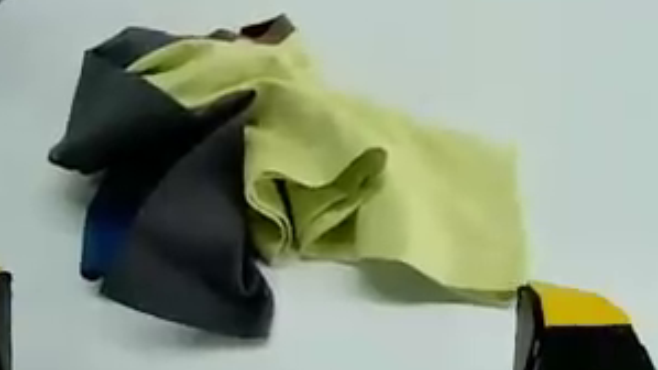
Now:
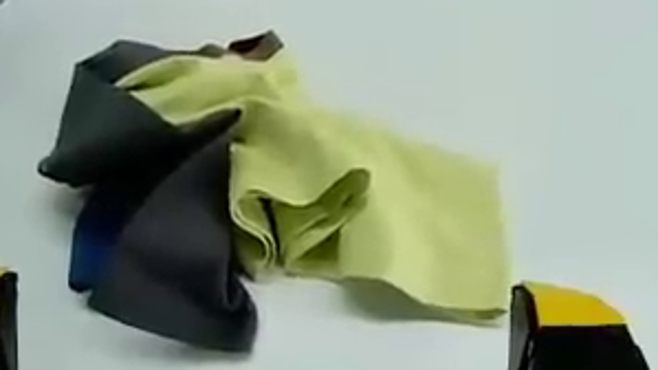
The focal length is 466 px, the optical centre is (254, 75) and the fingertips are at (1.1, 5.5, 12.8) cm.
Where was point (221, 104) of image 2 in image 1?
[234, 86]
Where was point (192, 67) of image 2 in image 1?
[204, 50]
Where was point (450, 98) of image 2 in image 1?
[464, 80]
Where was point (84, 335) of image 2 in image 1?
[96, 324]
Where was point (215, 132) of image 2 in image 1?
[228, 114]
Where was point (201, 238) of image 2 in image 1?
[216, 222]
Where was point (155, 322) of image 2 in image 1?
[170, 308]
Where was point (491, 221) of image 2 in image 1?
[508, 202]
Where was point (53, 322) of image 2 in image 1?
[65, 312]
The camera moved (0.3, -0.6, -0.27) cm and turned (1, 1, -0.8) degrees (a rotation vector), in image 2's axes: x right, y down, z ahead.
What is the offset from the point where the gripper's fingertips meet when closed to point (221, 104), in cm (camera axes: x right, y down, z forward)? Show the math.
Match in image 1: (234, 86)
Lens distortion: small
Corrected for the turn = (234, 86) rotated by (-1, -1, 0.8) degrees = (226, 94)
Parallax in y = 94 - 104 = -10 px
Pixels from centre = 94 - 75 = 19 px
Depth = (focal length * move down - pixels from centre * move ahead) / parallax = (466 * (-0.6) - 19 * (-0.27)) / (-10) = (-279.6 - (-5.13)) / (-10) = -274.47 / (-10) = 27.4 cm
Right of the camera = (x - centre x) * depth / focal length = (221 - 254) * 27.4 / 466 = -1.9 cm
Down from the camera = (y - centre y) * depth / focal length = (104 - 75) * 27.4 / 466 = 1.7 cm
From the fingertips = (right, down, depth) - fingertips = (-1.9, 1.7, 27.4) - (1.1, 5.5, 12.8) = (-3.0, -3.8, 14.6) cm
Between the fingers? no
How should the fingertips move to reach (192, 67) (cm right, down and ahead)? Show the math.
Match in image 1: (204, 50)
Lens distortion: small
Corrected for the turn = (204, 50) rotated by (-1, -1, 0.8) degrees = (196, 57)
Parallax in y = 57 - 67 = -10 px
Pixels from centre = 57 - 75 = -18 px
Depth = (focal length * move down - pixels from centre * move ahead) / parallax = (466 * (-0.6) - (-18) * (-0.27)) / (-10) = (-279.6 - 4.86) / (-10) = -284.46 / (-10) = 28.4 cm
Right of the camera = (x - centre x) * depth / focal length = (192 - 254) * 28.4 / 466 = -3.8 cm
Down from the camera = (y - centre y) * depth / focal length = (67 - 75) * 28.4 / 466 = -0.5 cm
From the fingertips = (right, down, depth) - fingertips = (-3.8, -0.5, 28.4) - (1.1, 5.5, 12.8) = (-4.9, -6.0, 15.6) cm
Between the fingers? no
